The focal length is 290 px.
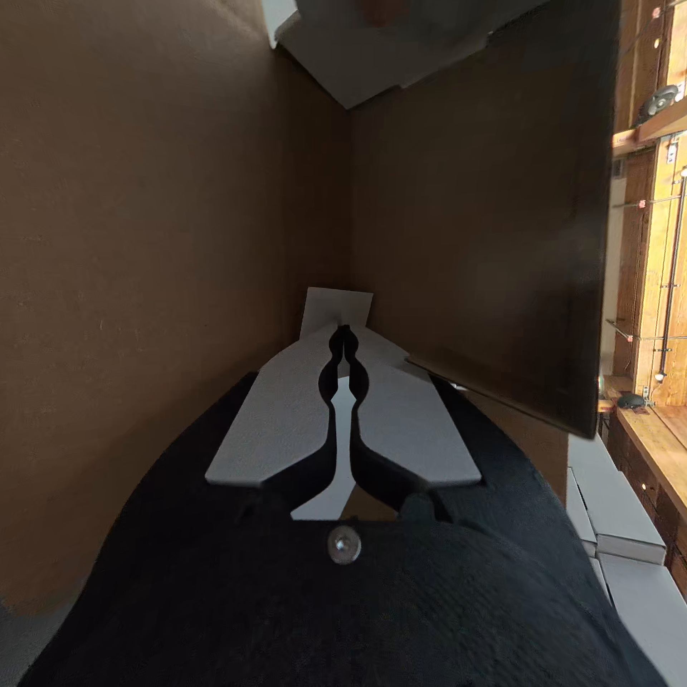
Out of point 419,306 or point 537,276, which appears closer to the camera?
point 537,276

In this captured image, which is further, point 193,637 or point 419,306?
point 419,306

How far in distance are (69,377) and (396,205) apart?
5.44 inches

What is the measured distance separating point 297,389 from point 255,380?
14 millimetres

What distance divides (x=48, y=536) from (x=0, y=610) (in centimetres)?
2.7

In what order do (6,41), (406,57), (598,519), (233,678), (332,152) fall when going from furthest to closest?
(598,519), (332,152), (406,57), (6,41), (233,678)

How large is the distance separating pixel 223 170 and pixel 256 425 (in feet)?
0.30

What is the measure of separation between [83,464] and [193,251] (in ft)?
0.25

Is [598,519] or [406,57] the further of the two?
[598,519]

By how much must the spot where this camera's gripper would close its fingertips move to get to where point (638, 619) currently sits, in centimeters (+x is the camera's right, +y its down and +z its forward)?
(25.2, 24.4, 10.2)

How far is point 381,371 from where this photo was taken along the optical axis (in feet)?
0.32

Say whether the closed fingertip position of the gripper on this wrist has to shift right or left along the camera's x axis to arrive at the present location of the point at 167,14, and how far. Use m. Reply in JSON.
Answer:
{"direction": "left", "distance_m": 0.050}

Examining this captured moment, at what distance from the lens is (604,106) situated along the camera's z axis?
0.07 meters

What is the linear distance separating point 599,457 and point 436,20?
515mm

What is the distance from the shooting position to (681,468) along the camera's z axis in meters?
4.25

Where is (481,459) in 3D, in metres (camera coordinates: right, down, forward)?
(0.033, 0.027, 0.068)

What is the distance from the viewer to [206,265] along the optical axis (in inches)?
4.28

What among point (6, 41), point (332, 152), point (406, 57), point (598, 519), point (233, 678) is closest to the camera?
point (233, 678)

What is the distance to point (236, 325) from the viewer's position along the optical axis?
11.8 centimetres

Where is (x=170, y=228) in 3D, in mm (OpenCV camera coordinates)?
(-59, -39, 99)

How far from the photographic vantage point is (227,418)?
79mm

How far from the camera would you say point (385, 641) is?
0.04m

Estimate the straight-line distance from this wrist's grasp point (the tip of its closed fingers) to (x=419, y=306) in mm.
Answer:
38

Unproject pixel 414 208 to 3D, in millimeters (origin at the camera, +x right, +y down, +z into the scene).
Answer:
(32, -60, 129)

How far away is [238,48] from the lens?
0.330 ft

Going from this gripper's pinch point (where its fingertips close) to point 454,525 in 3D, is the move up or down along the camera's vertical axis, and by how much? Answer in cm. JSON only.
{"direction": "down", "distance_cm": 4.1}

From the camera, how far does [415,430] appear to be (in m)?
0.07
